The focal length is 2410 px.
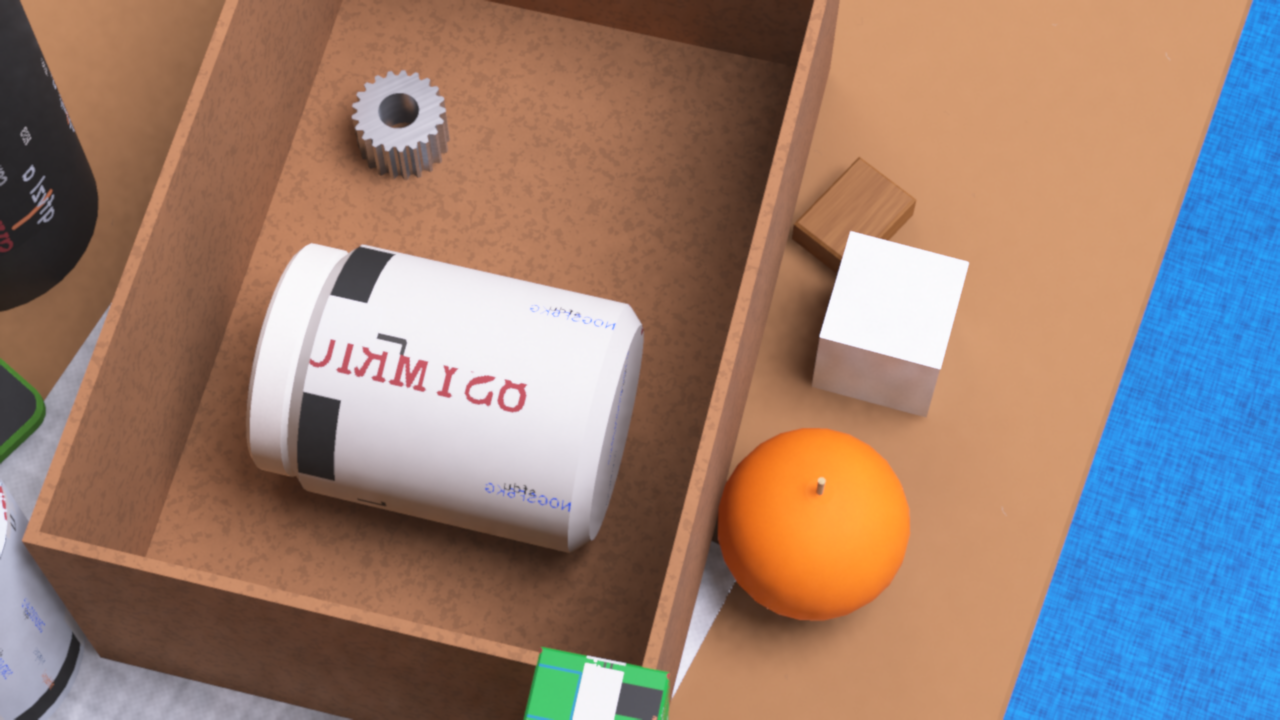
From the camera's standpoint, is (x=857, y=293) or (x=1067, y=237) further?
(x=1067, y=237)

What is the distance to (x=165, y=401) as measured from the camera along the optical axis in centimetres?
84.6

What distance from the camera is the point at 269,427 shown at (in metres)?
0.81

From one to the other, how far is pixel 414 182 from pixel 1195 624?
0.79m

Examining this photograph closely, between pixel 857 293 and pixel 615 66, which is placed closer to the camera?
pixel 857 293

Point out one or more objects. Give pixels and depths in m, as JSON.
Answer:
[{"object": "block", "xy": [854, 212], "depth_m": 0.912}]

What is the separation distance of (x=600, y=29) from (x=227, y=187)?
0.18m

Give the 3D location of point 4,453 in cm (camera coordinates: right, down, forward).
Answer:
(-23.2, 3.4, 87.9)

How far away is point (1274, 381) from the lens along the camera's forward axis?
5.286 ft

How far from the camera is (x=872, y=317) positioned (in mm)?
861

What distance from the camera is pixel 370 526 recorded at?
870mm

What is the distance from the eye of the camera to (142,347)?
0.81 meters

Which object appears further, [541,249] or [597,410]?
[541,249]

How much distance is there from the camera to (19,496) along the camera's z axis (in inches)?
34.56

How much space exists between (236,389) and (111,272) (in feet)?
0.24

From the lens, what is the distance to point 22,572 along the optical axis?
76.3 cm

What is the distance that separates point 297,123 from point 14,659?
0.833 feet

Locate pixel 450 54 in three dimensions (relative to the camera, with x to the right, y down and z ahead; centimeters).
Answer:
(-7.5, -12.1, 95.2)
